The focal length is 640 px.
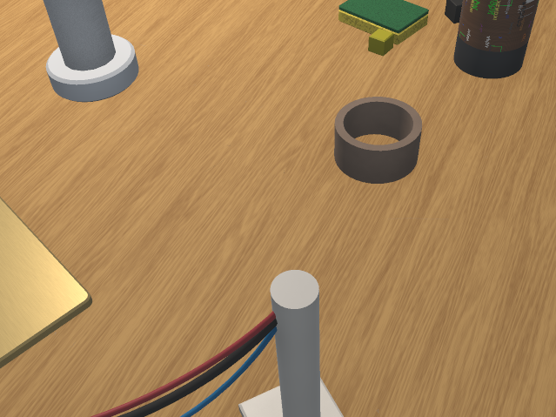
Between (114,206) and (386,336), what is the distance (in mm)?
331

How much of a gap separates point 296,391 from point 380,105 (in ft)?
1.341

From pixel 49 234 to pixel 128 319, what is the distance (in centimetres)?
15.4

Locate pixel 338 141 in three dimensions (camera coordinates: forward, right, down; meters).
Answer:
(0.713, 0.066, -0.074)

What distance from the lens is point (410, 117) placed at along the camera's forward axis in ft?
2.366

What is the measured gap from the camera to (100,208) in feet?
2.335

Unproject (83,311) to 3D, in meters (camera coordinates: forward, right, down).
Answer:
(0.613, -0.187, 0.099)

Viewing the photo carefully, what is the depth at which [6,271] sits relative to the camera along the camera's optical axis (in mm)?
639

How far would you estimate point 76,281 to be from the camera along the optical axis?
626 millimetres

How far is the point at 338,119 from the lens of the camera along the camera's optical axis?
72.1 cm

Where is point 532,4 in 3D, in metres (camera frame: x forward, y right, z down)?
(0.774, 0.301, -0.241)

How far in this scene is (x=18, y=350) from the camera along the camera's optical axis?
0.578 meters

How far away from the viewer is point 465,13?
2.655 ft

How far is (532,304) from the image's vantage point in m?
0.596

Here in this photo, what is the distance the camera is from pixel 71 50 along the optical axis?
822 millimetres
